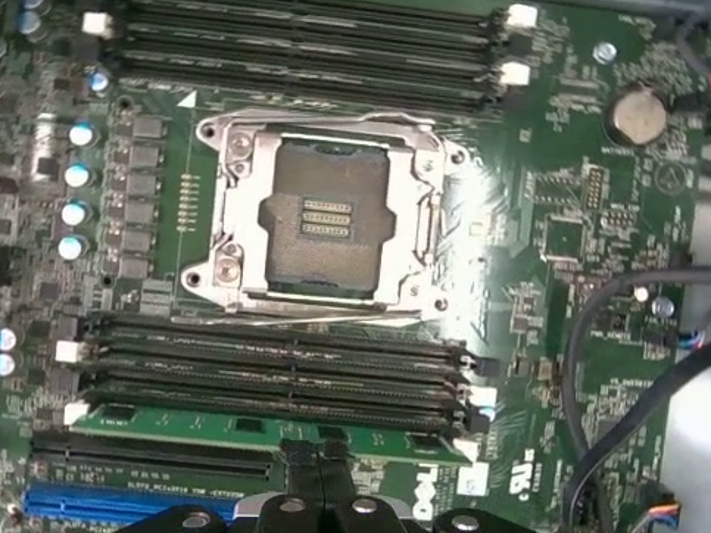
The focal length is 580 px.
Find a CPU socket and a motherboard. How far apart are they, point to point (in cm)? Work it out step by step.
CPU socket: at (326, 202), depth ≈ 21.9 cm
Motherboard: at (231, 211), depth ≈ 21.6 cm
Offset across the image ≈ 3.5 cm
Depth offset = 21.9 - 21.6 = 0.3 cm
Straight-line distance = √(offset across the image² + depth offset²) = √(3.5² + 0.3²) = 3.5 cm
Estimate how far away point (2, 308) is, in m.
0.220
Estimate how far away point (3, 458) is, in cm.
22.3
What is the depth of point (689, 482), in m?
0.249
